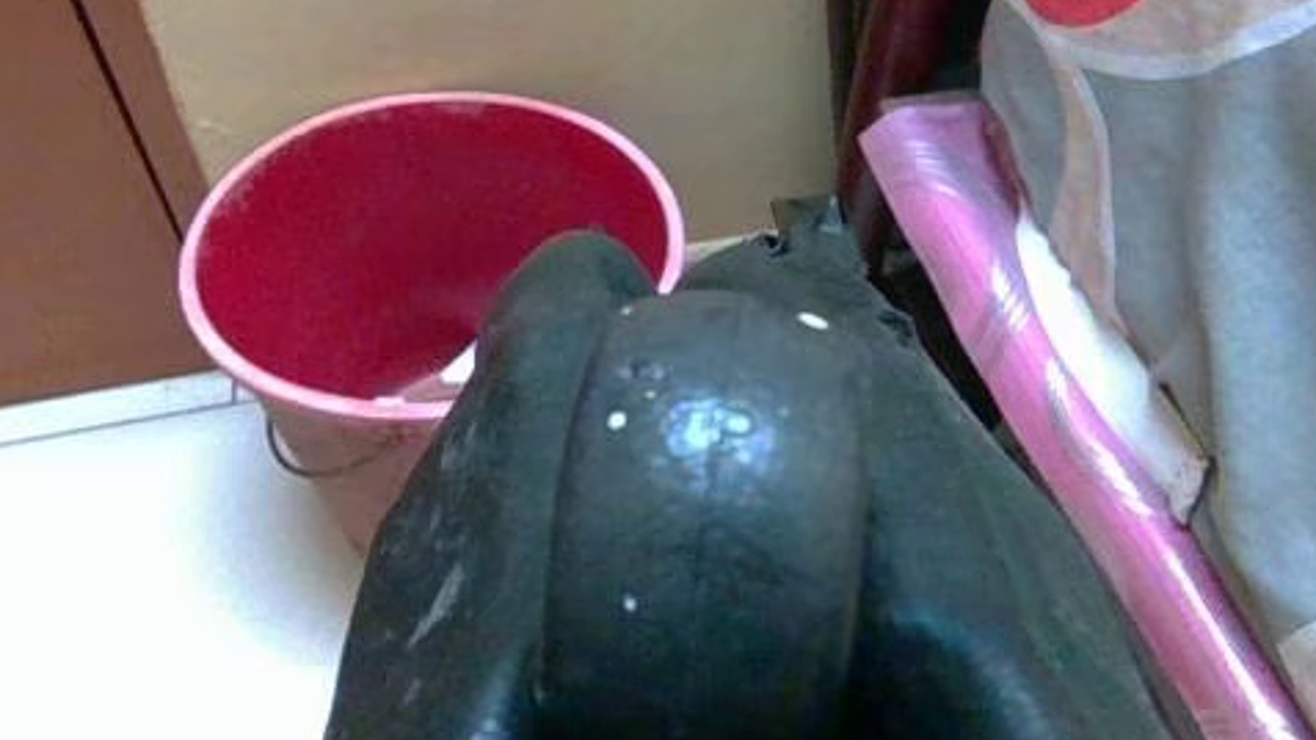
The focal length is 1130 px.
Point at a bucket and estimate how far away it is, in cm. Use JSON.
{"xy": [346, 263], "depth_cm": 80.5}
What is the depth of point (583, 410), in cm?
6.2
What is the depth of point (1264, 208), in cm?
40.8
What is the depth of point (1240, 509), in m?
0.422
